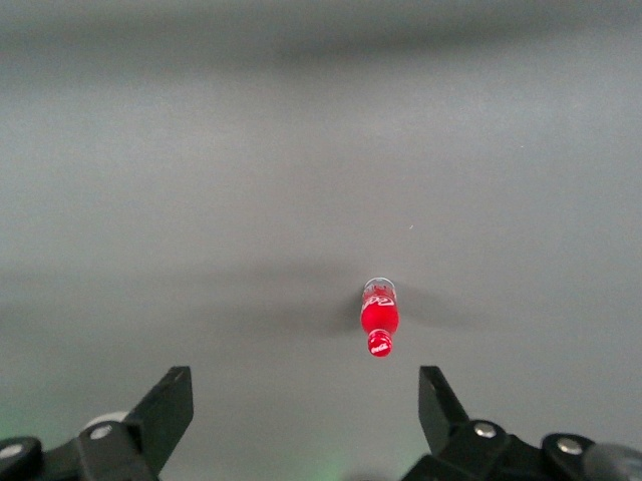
the depth at point column 538, row 218?
58.2 centimeters
quick q: point column 145, row 63 under 100 centimeters from the cam?
yes
From the camera, how far is point column 80, row 163?
61.8 centimeters
Point column 437, row 402 to point column 537, row 189, how far?
54.4 centimeters
Let me check the distance from point column 538, row 218 to point column 80, row 163.
69.3 centimeters
Between point column 145, row 63 and point column 336, row 75, what's the distance?
27.7 centimeters
